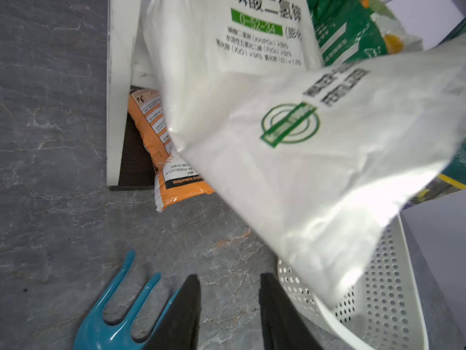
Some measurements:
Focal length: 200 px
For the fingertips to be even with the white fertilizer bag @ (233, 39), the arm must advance 9.0 cm.
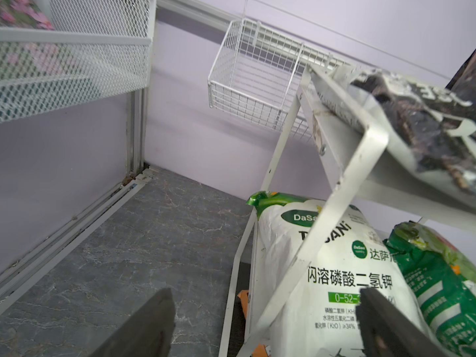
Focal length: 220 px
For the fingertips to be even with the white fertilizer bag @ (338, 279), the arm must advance 9.1 cm.
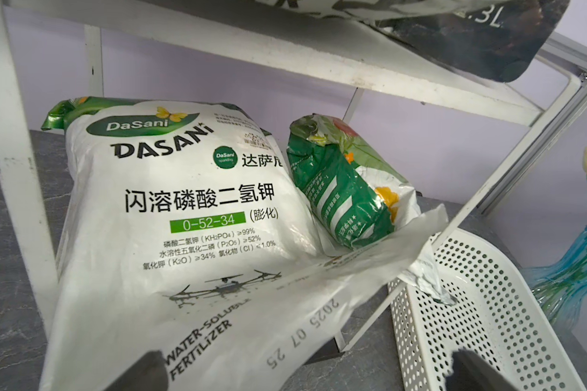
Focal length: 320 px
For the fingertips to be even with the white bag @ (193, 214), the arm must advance 12.4 cm.
